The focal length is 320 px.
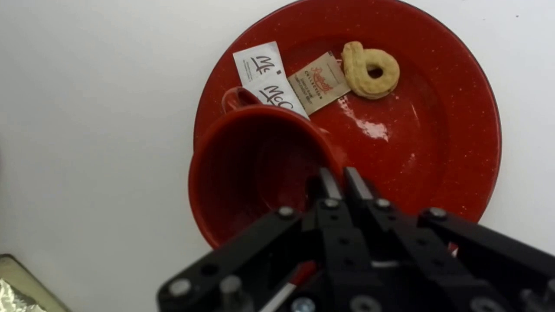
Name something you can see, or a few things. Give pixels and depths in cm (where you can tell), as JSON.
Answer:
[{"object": "ring-shaped biscuit", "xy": [372, 73]}, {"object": "handle", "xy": [238, 97]}, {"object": "brown packet", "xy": [319, 82], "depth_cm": 29.4}, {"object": "white packets", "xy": [275, 89], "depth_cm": 29.3}]

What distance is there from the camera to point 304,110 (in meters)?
0.295

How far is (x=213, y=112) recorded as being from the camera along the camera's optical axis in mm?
303

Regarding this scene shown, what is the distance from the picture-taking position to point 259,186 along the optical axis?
0.252 meters

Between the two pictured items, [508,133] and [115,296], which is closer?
[508,133]

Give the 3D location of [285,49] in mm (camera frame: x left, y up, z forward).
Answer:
(-6, 98, 291)

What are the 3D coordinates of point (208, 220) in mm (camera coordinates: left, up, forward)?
(42, -38, 191)

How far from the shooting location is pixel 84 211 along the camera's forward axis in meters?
0.367

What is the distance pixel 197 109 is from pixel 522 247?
0.265m

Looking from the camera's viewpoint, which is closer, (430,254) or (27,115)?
(430,254)

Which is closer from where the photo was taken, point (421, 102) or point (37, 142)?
point (421, 102)

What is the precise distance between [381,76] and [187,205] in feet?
0.751

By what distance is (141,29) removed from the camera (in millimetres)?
340

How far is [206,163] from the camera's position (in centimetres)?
19.5

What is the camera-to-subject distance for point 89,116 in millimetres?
359

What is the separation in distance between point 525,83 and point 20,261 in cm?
57.1

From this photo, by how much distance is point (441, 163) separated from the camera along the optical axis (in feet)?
0.896

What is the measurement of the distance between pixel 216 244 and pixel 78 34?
12.75 inches
